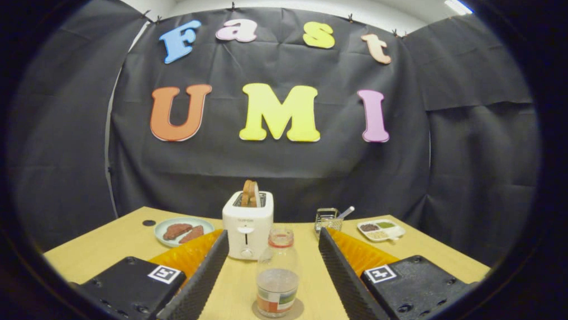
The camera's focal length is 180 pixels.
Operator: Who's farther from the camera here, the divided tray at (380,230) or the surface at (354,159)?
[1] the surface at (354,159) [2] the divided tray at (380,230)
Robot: 1
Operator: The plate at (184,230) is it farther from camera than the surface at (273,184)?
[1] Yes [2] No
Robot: 2
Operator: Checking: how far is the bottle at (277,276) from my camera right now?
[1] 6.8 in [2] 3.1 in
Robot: 1
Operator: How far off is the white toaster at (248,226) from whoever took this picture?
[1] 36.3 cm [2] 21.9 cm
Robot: 1
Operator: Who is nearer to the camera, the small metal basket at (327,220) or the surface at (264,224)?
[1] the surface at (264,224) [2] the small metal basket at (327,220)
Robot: 1
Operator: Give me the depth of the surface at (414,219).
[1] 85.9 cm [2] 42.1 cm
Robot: 1
